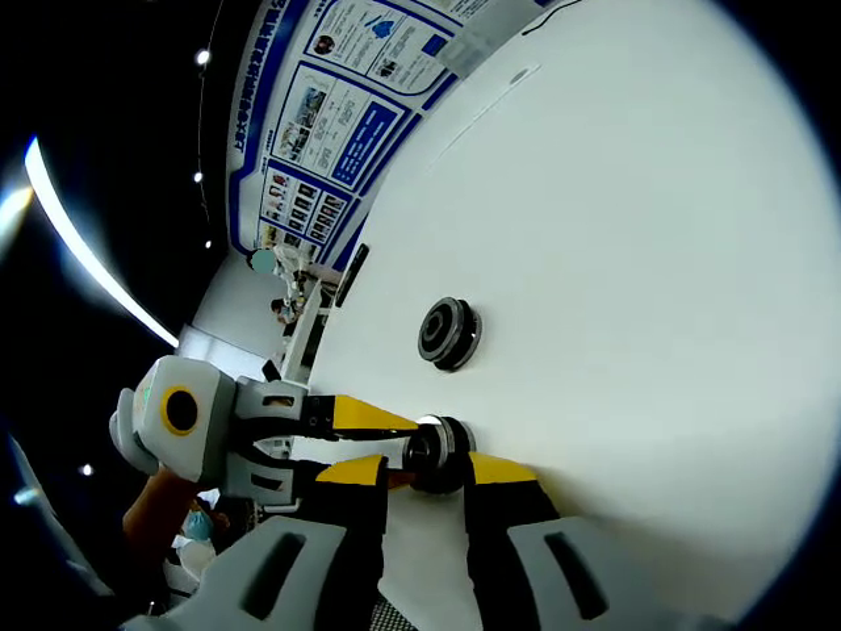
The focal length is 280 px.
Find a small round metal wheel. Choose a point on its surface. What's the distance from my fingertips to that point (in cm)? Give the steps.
Where the fingertips would meet: pixel (434, 453), depth ≈ 12.5 cm
Small round metal wheel: pixel (451, 329), depth ≈ 15.6 cm
Ahead = object depth - fingertip depth = 15.6 - 12.5 = 3.1 cm
Right of the fingertips ≈ 1.0 cm
Down from the fingertips ≈ -6.0 cm
Distance = √(ahead² + right² + down²) = √(3.1² + 1.0² + (-6.0)²) = 6.8 cm
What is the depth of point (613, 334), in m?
0.090
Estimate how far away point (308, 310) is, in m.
1.910
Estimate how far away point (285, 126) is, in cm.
175.5
